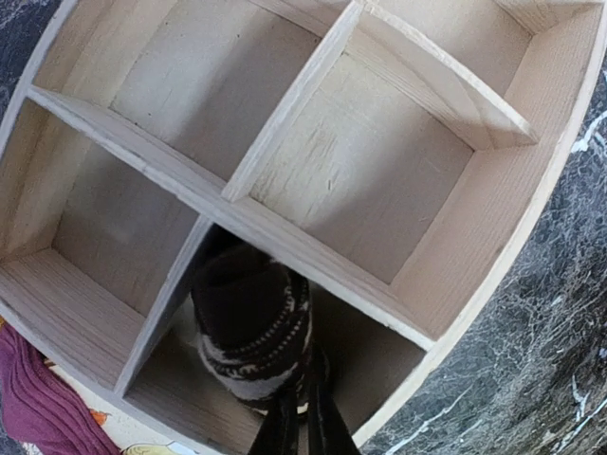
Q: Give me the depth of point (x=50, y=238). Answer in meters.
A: About 0.129 m
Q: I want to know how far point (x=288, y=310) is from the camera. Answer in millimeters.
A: About 83 mm
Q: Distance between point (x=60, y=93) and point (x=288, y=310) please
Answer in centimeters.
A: About 10.5 cm
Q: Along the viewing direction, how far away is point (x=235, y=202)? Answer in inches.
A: About 3.9 in
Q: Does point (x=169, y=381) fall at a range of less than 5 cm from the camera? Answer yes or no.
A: No
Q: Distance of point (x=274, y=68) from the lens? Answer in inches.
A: About 4.8 in
